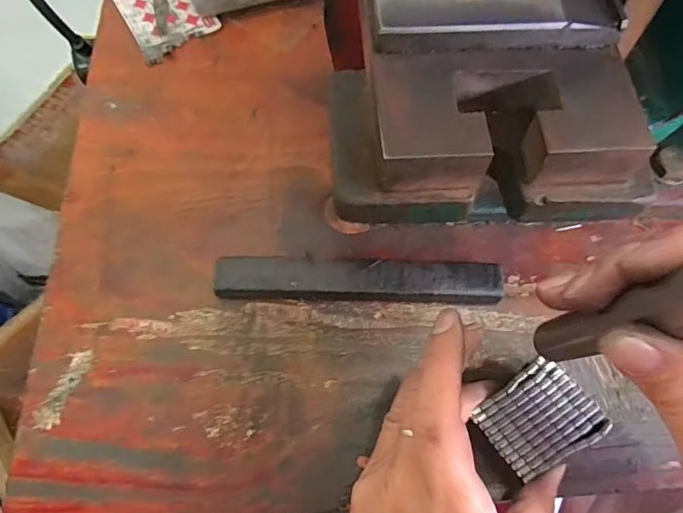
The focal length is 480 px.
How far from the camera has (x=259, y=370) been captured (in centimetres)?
24.1

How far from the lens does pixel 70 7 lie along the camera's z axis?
514 mm

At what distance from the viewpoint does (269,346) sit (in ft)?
0.807

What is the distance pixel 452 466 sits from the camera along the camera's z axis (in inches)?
6.01

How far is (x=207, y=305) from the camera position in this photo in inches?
10.17

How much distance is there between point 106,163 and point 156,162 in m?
0.029

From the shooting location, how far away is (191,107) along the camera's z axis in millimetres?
325

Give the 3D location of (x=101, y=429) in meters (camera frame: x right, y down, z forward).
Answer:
(-0.116, 0.085, 0.225)

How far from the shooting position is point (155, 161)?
305mm

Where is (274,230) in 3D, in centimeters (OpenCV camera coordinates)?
(-3.9, -1.4, 28.1)

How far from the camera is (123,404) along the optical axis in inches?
9.10

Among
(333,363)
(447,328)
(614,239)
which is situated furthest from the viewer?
(614,239)

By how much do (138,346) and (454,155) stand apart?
18.2 cm

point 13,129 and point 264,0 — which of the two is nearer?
point 264,0

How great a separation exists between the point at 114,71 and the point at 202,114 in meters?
0.073

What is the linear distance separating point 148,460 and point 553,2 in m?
0.265

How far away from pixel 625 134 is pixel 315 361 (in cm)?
16.8

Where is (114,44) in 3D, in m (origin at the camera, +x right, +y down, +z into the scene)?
(-0.158, -0.145, 0.353)

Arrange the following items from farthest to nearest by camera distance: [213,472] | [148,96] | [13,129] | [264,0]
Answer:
[13,129] > [264,0] > [148,96] > [213,472]

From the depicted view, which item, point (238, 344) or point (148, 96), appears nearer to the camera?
point (238, 344)

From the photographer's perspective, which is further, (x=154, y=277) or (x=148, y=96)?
(x=148, y=96)

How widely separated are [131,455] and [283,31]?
290 millimetres
